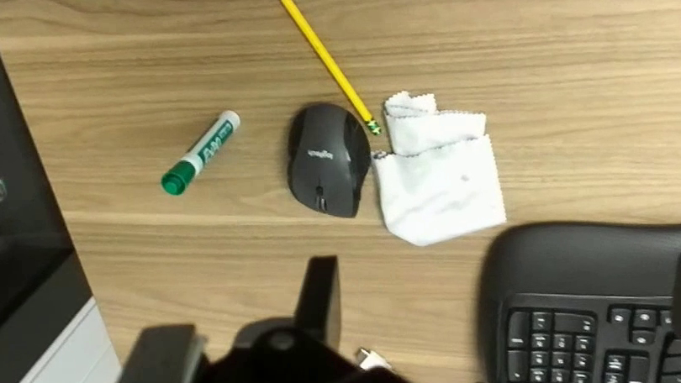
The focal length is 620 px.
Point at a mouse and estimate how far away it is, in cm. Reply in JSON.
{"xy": [321, 163], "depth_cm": 49.0}
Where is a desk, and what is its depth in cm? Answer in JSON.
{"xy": [617, 97], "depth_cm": 46.9}
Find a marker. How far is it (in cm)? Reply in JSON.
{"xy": [201, 153], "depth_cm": 45.7}
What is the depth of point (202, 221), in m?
0.587
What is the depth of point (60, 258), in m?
1.207
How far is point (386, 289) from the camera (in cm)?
59.9
